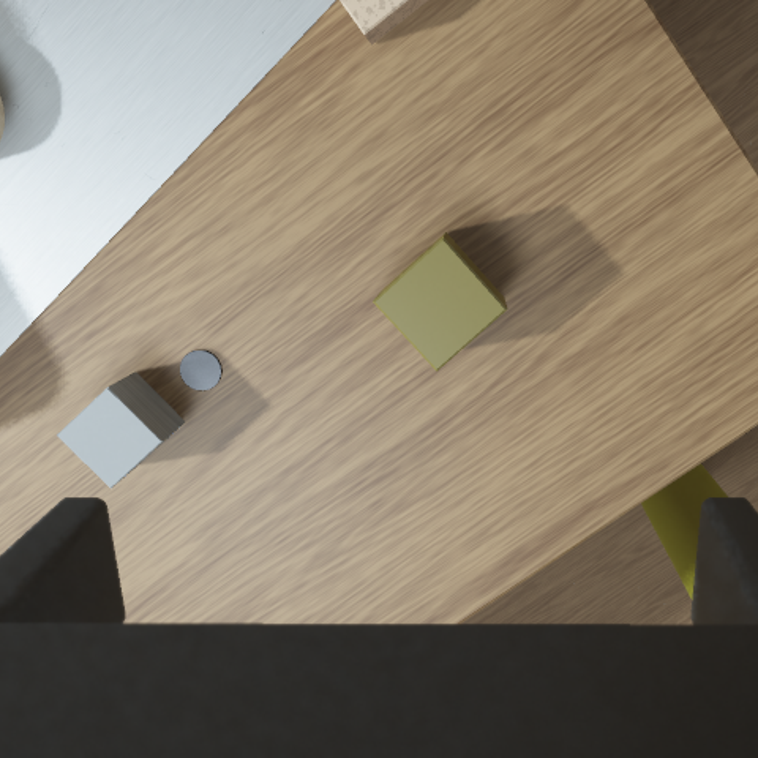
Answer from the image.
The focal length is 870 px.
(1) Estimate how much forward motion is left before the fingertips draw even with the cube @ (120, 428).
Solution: About 23.8 cm
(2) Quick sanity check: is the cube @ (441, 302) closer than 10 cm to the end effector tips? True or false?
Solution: False
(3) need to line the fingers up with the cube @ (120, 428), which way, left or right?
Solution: Left
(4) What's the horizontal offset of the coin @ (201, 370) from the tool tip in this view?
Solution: Left: 11.6 cm
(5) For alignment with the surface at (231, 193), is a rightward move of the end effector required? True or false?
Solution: False
